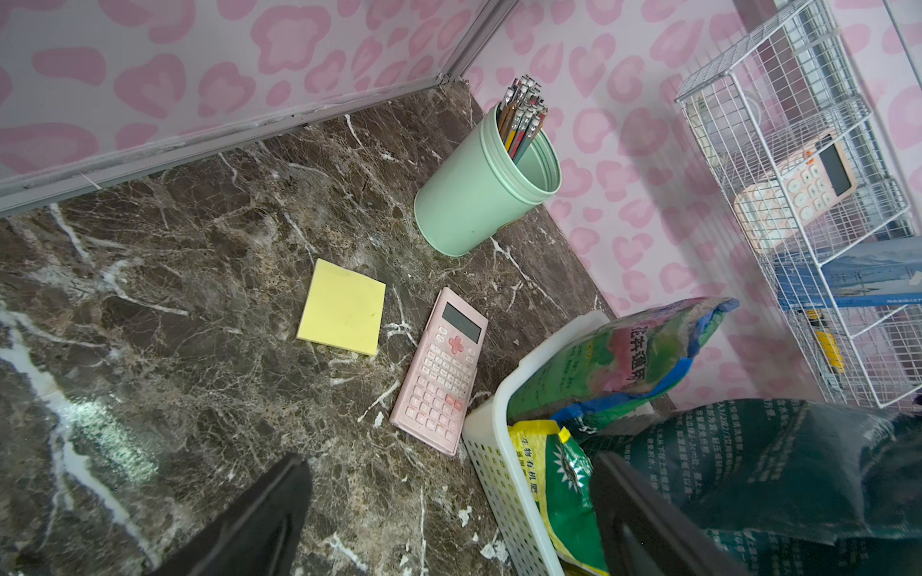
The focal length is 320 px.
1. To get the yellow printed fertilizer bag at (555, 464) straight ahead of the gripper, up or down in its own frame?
In the gripper's own frame, pointing straight at the yellow printed fertilizer bag at (555, 464) requires the gripper to move down.
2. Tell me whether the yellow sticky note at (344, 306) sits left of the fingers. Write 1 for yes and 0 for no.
1
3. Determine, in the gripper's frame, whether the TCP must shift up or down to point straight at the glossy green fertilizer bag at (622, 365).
To aim directly at the glossy green fertilizer bag at (622, 365), the end effector must shift, in its own frame, down.
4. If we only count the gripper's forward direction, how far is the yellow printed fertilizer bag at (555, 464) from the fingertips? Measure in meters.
The yellow printed fertilizer bag at (555, 464) is 0.115 m ahead.
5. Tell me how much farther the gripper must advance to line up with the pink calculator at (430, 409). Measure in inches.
7.2 in or so.
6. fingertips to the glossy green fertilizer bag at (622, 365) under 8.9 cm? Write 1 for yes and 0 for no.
0
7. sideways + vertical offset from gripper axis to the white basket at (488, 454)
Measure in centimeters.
The alignment correction needed for the white basket at (488, 454) in the tool frame is 3.7 cm to the right and 18.9 cm down.
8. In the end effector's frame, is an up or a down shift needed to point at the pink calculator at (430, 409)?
For pointing at the pink calculator at (430, 409), the required vertical shift in the gripper frame is down.
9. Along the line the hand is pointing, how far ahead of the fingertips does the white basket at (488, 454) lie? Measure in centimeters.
Approximately 14.8 cm.
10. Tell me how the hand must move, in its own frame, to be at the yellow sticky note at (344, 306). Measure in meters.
In the end effector's own frame, reaching the yellow sticky note at (344, 306) takes a move of 0.105 m to the left, 0.073 m down and 0.215 m forward.
